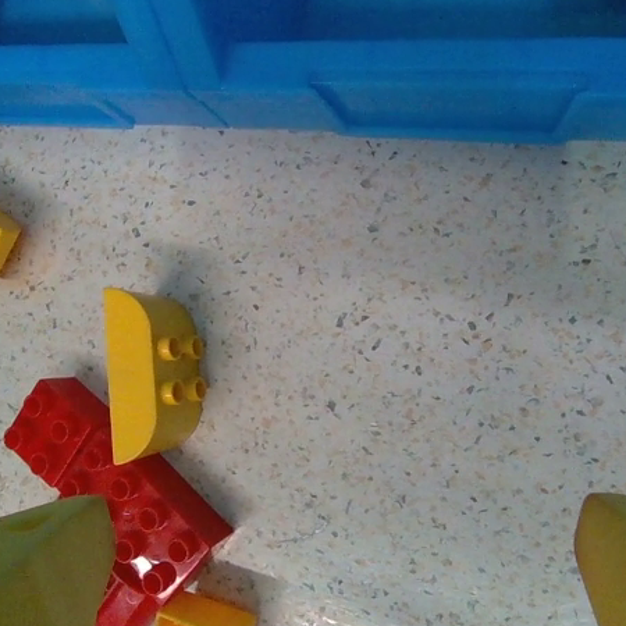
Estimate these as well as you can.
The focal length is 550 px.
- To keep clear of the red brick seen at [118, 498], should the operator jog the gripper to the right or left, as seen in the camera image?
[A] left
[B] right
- B
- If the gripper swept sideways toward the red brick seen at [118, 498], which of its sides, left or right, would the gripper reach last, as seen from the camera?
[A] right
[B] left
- B
